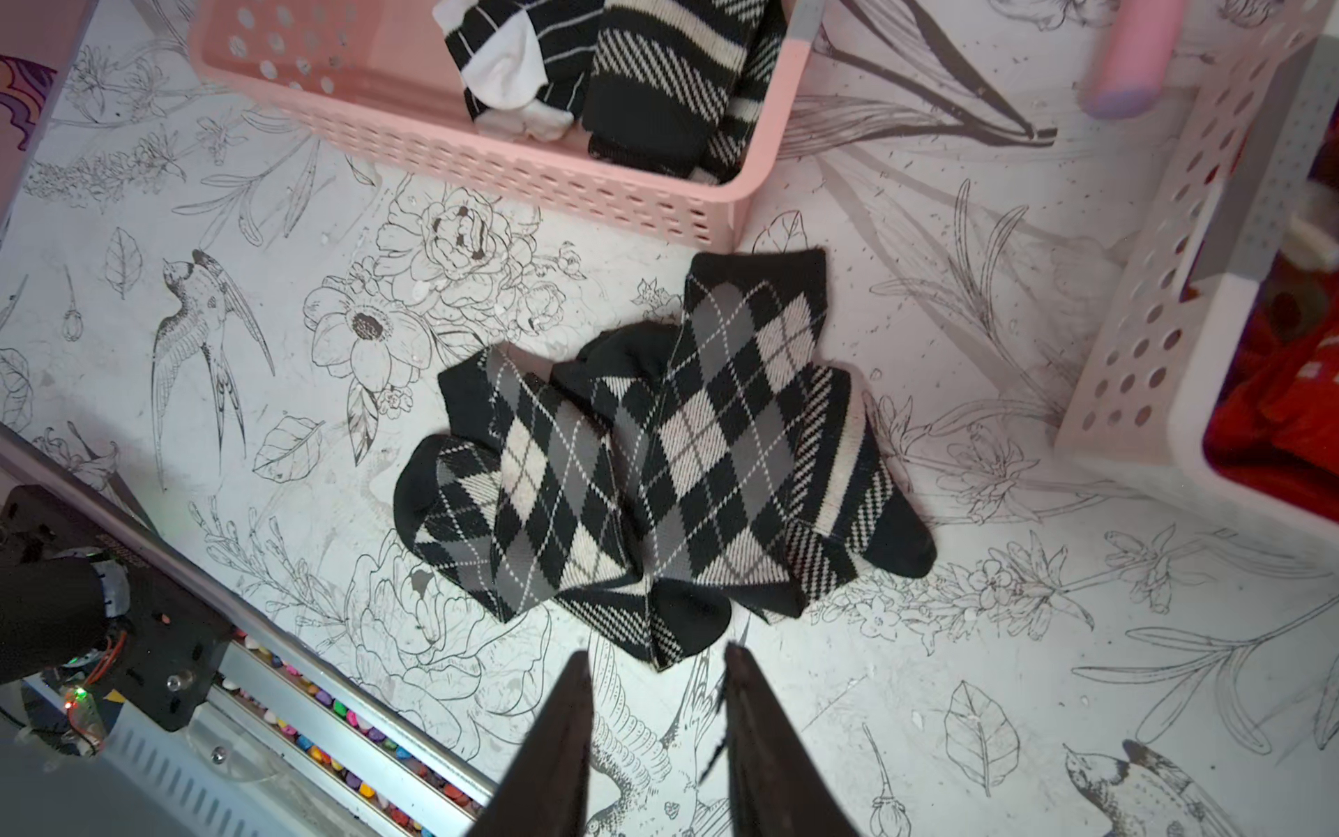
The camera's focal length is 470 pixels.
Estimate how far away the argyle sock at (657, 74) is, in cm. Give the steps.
Physical size ≈ 7.2 cm
Opposite edges: (593, 62), (732, 89)
Size in pixels = √((732 − 593)² + (89 − 62)²) = 142 px
Depth = focal length × physical size / size in pixels = 470 × 7.2 / 142 = 23.8 cm
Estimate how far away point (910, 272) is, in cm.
24.9
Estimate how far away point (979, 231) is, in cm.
24.4
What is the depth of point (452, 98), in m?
0.29
